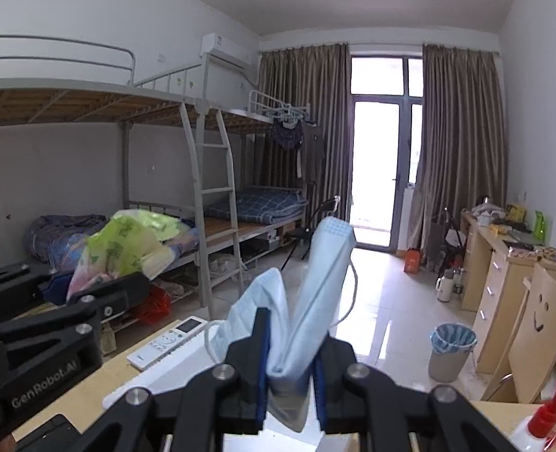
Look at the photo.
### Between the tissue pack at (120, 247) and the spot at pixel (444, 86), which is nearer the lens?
tissue pack at (120, 247)

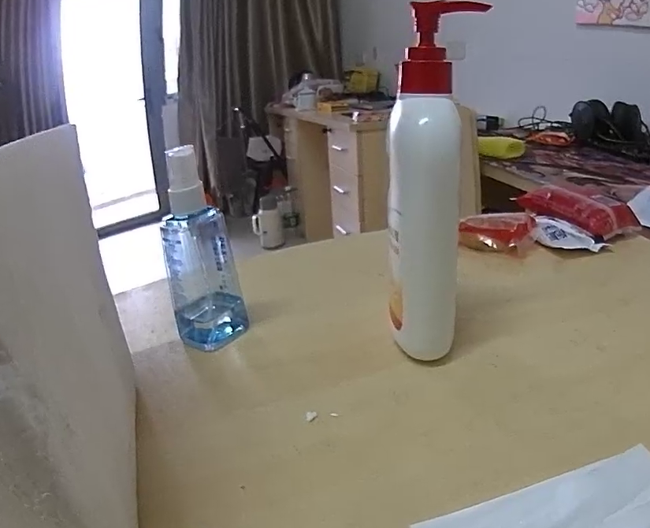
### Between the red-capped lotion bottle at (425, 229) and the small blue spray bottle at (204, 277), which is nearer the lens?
red-capped lotion bottle

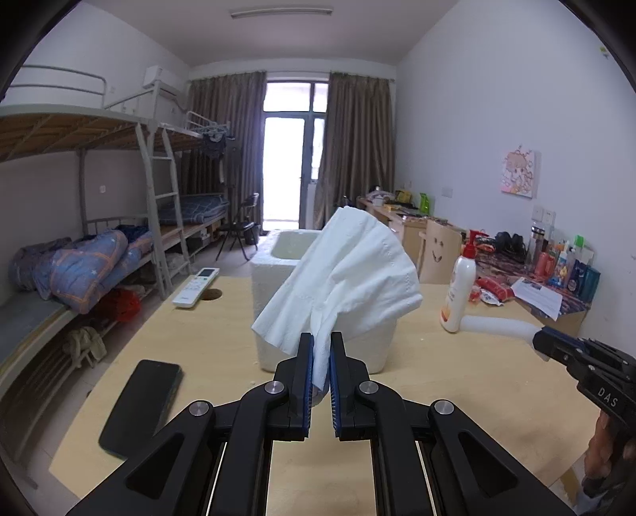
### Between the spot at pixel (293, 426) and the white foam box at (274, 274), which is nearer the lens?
spot at pixel (293, 426)

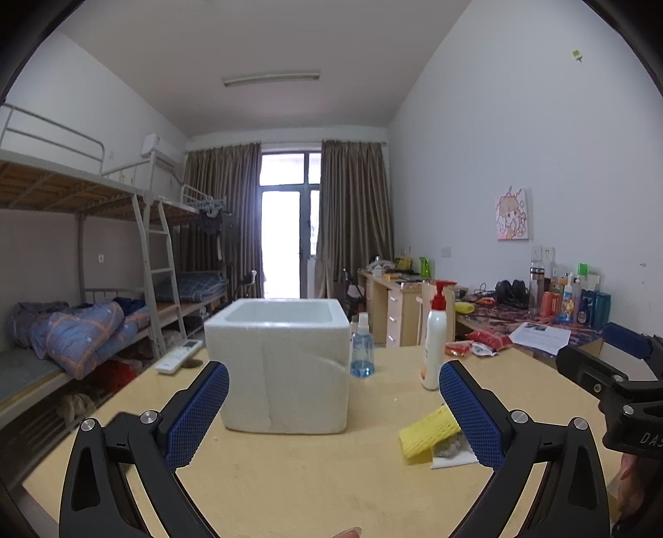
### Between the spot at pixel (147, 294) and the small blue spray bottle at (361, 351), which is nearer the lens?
small blue spray bottle at (361, 351)

